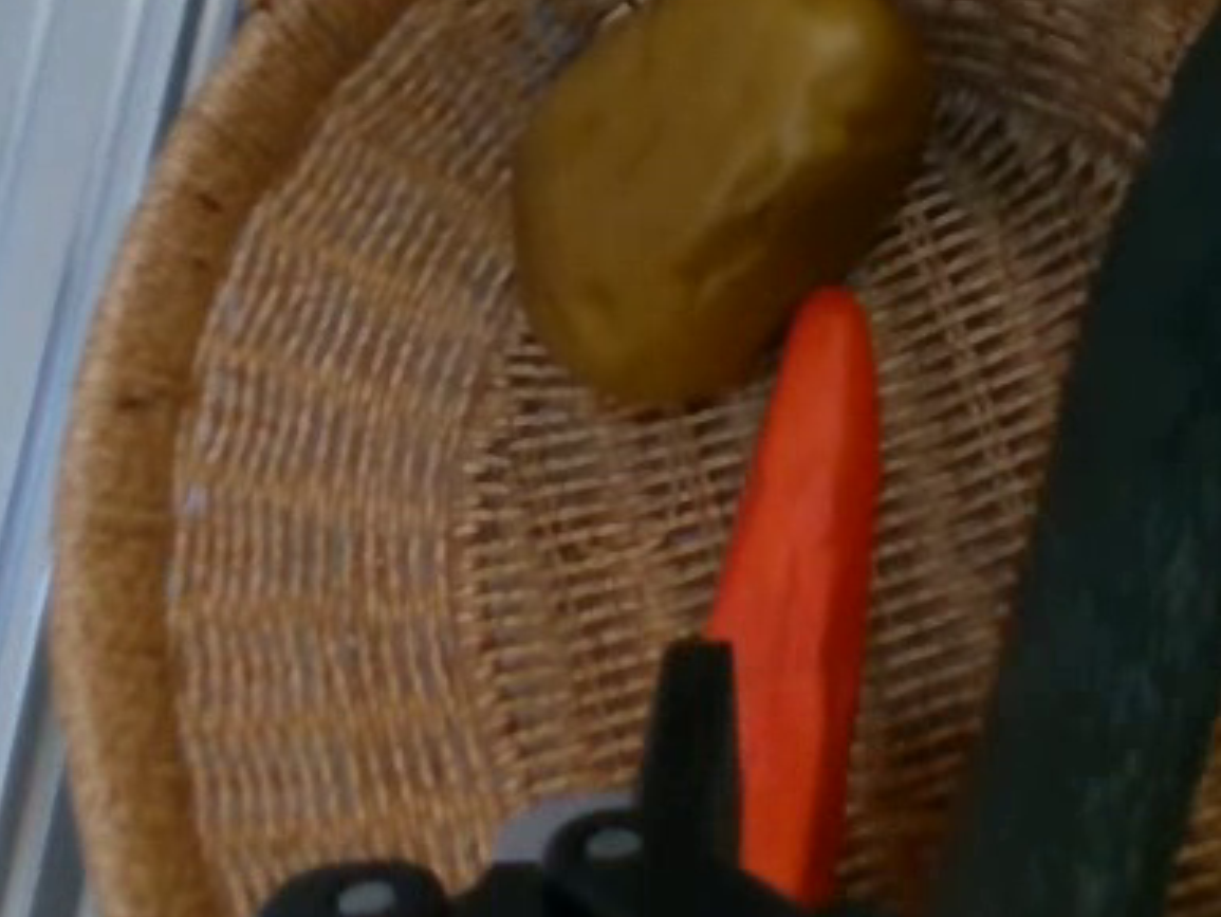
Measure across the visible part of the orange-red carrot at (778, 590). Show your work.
Physical size ≈ 2.8 cm
Endpoints: (722, 584), (870, 601)
Apparent size = √((870 − 722)² + (601 − 584)²) = 149 px
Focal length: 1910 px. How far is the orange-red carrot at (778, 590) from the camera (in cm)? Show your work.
Distance from the camera = focal length × physical size ÷ apparent size = 1910 × 2.8 ÷ 149 = 35.9 cm
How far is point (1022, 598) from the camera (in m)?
0.303
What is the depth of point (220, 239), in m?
0.373
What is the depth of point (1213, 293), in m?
0.279
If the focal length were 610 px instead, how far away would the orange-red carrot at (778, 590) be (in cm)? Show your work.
Distance from the camera = focal length × physical size ÷ apparent size = 610 × 2.8 ÷ 149 = 11.5 cm
